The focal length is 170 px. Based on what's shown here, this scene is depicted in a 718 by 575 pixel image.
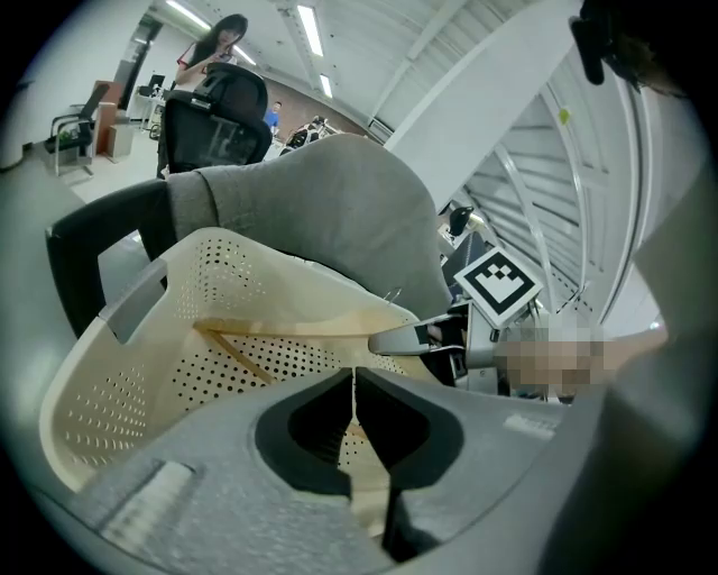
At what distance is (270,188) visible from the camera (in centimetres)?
20.9

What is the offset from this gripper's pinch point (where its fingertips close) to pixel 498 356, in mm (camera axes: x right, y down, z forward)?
(111, 7, 1)

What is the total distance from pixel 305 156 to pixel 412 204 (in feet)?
0.726

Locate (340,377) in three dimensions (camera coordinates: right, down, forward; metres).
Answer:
(-0.010, 0.056, 0.094)

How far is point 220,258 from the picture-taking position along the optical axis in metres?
0.167

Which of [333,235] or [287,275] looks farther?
[333,235]

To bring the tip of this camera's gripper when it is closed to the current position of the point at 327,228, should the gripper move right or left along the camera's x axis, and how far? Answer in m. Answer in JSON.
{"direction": "left", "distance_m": 0.064}

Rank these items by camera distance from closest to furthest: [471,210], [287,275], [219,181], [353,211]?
[219,181] → [287,275] → [353,211] → [471,210]

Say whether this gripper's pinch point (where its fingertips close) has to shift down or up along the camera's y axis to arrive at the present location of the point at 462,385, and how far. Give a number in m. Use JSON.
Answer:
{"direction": "down", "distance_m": 0.044}

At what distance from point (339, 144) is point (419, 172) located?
0.789 feet

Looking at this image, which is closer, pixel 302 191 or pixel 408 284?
pixel 302 191

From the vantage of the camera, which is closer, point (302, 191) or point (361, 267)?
point (302, 191)

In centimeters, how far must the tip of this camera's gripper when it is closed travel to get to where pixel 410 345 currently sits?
7.5

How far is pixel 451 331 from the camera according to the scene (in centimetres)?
15.5

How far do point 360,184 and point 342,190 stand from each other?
37 millimetres

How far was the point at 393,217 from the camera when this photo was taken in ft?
1.078

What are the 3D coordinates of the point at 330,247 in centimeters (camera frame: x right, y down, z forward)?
(-5.3, -7.6, 33.5)

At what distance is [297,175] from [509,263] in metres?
0.299

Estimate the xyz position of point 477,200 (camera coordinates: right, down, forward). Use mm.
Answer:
(895, -626, 1018)

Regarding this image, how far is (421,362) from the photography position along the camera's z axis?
0.191 meters

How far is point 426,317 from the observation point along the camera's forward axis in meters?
0.335

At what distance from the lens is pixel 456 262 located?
0.475 meters

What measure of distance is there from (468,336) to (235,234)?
26.9cm

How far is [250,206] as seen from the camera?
0.651ft

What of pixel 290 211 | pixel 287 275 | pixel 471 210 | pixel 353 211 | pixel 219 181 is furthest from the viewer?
pixel 471 210

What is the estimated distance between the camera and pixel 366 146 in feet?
0.872
